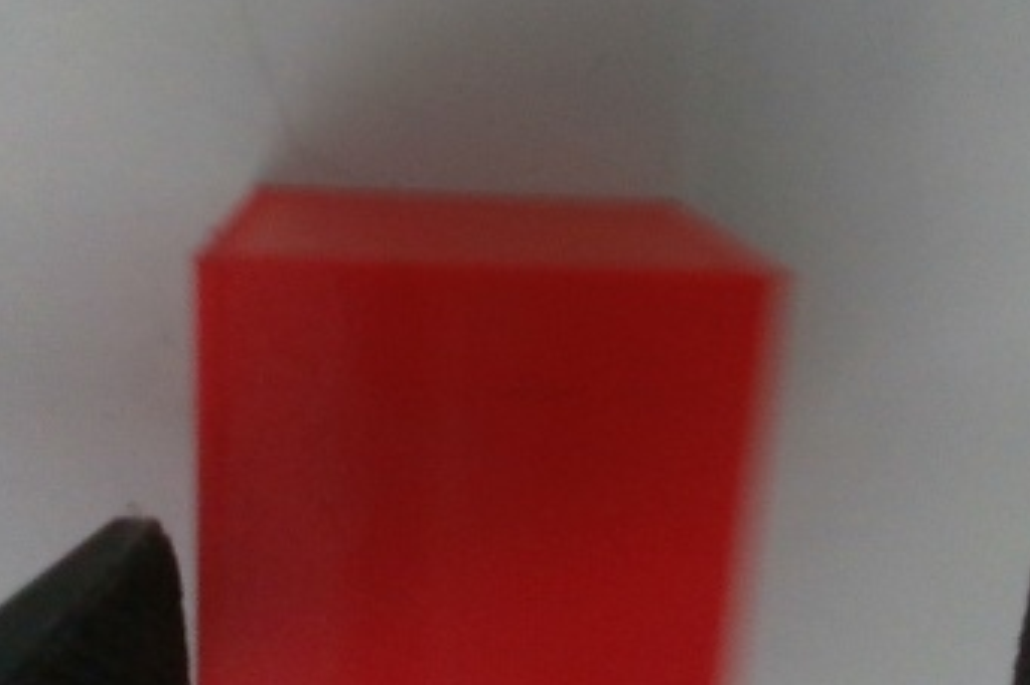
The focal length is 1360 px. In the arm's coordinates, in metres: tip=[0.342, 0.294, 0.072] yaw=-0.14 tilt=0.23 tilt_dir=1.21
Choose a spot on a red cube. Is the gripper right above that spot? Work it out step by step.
Red cube: at (481, 499)
Going straight down, the gripper lands at: (580, 577)
Offset right in the picture ≈ -0.010 m
Offset up in the picture ≈ 0.009 m
Picture right, in the arm's axes = (cos(yaw), sin(yaw)) = (cos(-0.14), sin(-0.14)) = (0.990, -0.140)
Picture up, in the arm's axes = (-sin(yaw), cos(yaw)) = (0.140, 0.990)
Move = offset right × picture right + offset up × picture up = -0.010 × (0.990, -0.140) + 0.009 × (0.140, 0.990) = (-0.009, 0.010) m
Target = tip + move = (0.342, 0.294) + (-0.009, 0.010) = (0.333, 0.304) m
Distance to move = √((-0.009)² + 0.010²) = 0.013 m
Lined up (within 0.02 m)? 0.013 < 0.02, so yes
